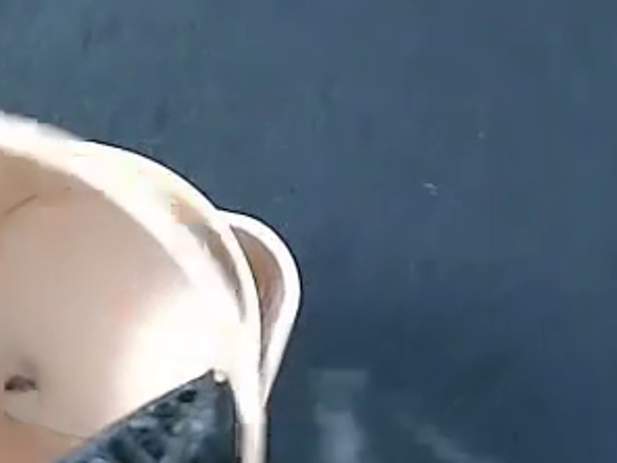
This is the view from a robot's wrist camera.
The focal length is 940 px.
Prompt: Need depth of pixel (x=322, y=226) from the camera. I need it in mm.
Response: Pixel (x=322, y=226) sits about 395 mm away.

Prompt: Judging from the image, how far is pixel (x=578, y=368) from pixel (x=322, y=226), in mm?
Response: Best guess: 121 mm.

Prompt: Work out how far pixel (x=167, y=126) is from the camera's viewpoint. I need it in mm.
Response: It's roughly 395 mm from the lens.

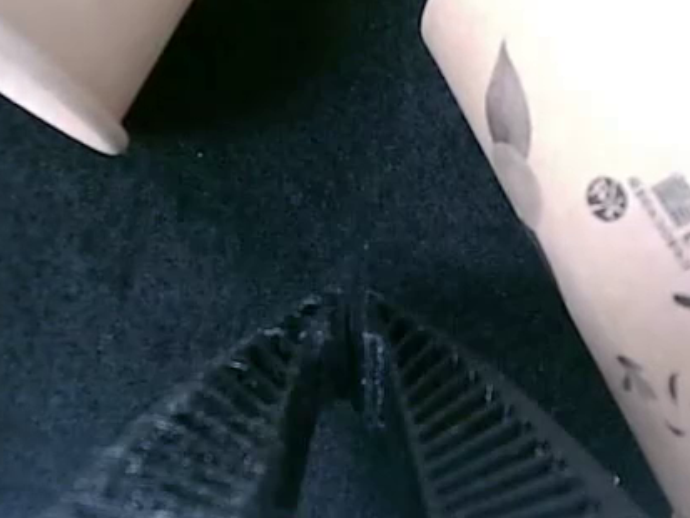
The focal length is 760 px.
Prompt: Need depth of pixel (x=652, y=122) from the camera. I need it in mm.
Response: Pixel (x=652, y=122) sits about 90 mm away.

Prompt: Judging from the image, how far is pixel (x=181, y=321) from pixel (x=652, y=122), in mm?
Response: Best guess: 102 mm.

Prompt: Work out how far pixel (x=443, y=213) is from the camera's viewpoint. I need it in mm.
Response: It's roughly 155 mm from the lens.

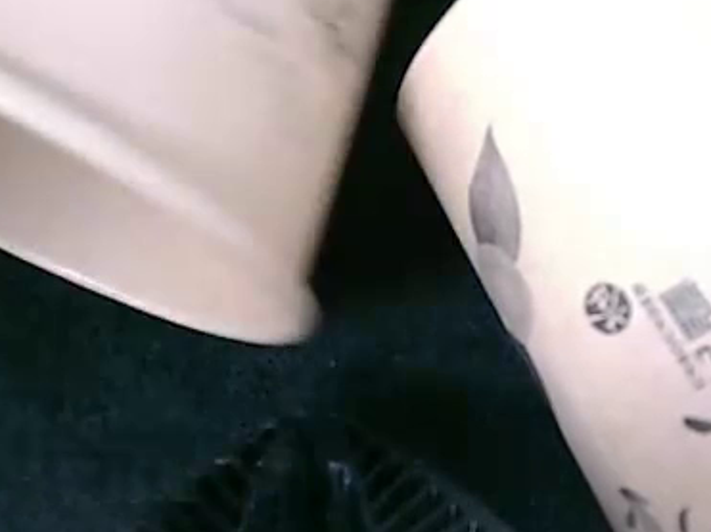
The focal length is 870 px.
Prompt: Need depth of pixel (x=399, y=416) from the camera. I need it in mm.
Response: Pixel (x=399, y=416) sits about 148 mm away.

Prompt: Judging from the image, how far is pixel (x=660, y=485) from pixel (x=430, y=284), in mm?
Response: Best guess: 65 mm.

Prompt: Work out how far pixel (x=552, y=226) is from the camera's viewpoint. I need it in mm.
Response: It's roughly 99 mm from the lens.

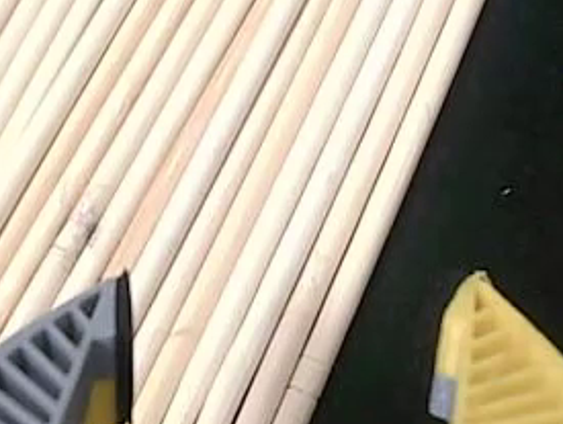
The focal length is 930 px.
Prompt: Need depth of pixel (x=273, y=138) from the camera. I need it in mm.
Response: Pixel (x=273, y=138) sits about 175 mm away.

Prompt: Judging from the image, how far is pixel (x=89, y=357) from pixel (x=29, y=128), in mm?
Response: Best guess: 76 mm.

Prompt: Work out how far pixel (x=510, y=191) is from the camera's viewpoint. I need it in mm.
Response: It's roughly 175 mm from the lens.

